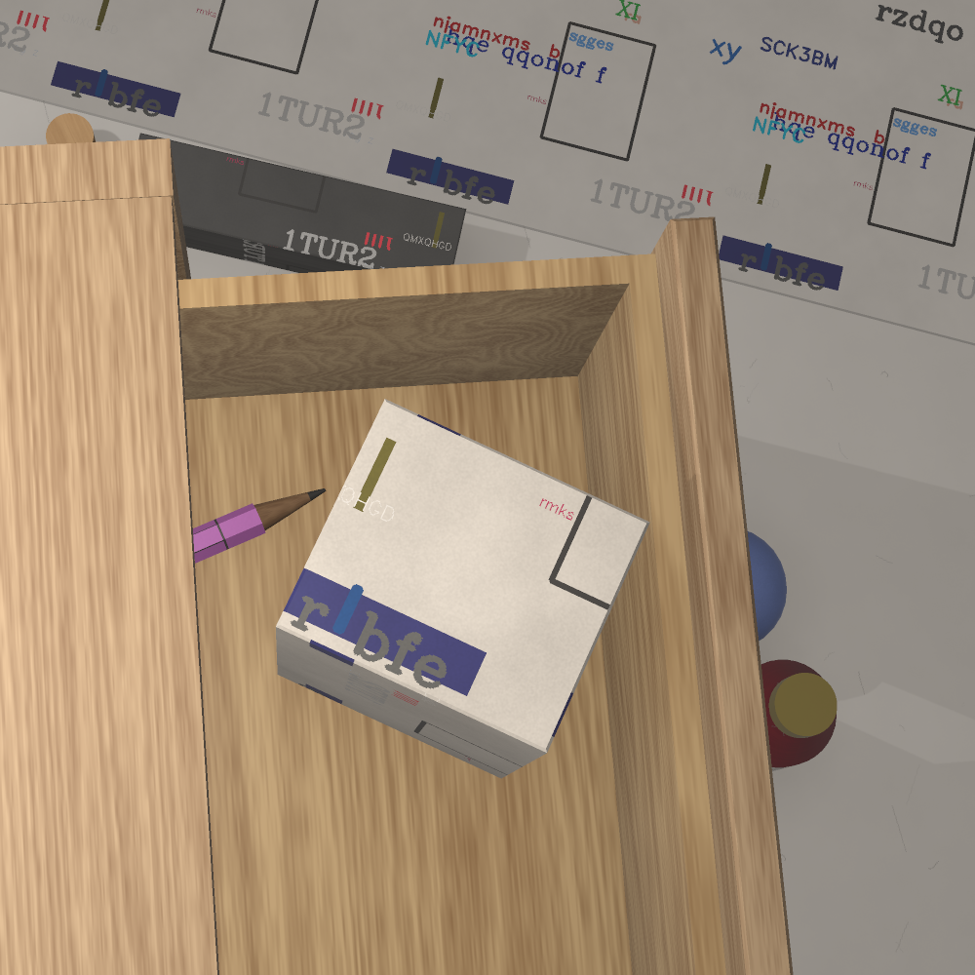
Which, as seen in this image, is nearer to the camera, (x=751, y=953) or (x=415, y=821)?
(x=751, y=953)

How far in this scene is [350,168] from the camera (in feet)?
7.033

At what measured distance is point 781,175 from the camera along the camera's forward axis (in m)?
2.181

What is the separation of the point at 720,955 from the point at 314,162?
64.35 inches

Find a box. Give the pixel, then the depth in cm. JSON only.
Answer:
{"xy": [305, 216], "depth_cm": 118.9}

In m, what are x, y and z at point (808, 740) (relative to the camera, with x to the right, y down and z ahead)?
(0.155, 0.122, 1.074)

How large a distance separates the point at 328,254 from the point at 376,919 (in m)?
0.566

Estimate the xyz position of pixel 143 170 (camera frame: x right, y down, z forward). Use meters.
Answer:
(-0.086, -0.080, 0.561)

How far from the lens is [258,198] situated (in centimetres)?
118.9

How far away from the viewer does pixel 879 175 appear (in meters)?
2.190

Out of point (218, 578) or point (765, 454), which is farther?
point (765, 454)

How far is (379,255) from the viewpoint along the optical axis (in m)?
1.189

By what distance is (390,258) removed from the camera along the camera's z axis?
3.902ft

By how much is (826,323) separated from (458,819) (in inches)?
24.44

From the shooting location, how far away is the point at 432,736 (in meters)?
0.665

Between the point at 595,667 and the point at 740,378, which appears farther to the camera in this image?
the point at 740,378

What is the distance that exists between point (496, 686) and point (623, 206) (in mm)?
1624

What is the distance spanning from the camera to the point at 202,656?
69.5 centimetres
